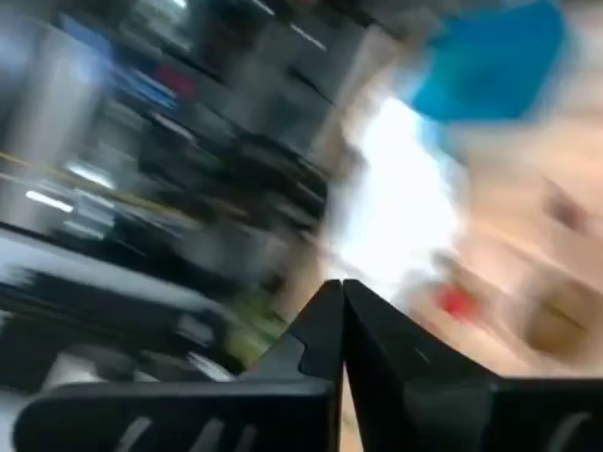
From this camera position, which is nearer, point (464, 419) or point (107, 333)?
point (464, 419)

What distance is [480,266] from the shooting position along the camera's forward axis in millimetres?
411

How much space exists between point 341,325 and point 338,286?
22 mm

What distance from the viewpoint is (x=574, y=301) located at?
32.0 cm

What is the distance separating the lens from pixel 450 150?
1.694ft

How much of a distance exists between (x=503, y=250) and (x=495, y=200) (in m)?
0.06

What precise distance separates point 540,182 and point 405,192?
16.3cm

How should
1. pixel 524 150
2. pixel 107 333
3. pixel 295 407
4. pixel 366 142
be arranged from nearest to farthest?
pixel 295 407
pixel 524 150
pixel 366 142
pixel 107 333

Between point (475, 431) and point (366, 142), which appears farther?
point (366, 142)

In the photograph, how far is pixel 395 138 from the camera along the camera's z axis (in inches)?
22.71

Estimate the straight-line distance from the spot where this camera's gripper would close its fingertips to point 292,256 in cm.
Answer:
69.3

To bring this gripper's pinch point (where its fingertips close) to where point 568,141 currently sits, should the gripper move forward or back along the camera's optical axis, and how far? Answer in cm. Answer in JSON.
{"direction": "forward", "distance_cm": 26.8}

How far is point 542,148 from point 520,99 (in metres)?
0.07

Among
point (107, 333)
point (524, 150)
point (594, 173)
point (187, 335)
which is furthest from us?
point (187, 335)

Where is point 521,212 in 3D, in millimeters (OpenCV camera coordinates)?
(215, -13, 392)

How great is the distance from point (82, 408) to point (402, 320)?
0.06 meters

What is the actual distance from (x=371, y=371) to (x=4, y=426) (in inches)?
139.86

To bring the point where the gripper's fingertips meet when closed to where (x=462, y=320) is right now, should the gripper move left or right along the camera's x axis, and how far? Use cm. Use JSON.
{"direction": "right", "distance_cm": 15.1}

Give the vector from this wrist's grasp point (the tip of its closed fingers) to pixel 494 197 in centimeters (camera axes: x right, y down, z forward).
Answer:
(19.3, -4.9, 32.0)

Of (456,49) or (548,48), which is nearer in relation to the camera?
(548,48)

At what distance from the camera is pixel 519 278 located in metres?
0.37

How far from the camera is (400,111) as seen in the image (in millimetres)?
594

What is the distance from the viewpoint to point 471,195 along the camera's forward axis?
0.46 meters

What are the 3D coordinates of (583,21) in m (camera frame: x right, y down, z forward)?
(0.292, -0.212, 0.413)

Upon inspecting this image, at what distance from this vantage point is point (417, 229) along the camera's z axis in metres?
0.47

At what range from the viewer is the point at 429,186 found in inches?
19.52

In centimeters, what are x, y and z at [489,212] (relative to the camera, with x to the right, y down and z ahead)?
(19.9, -1.4, 42.7)
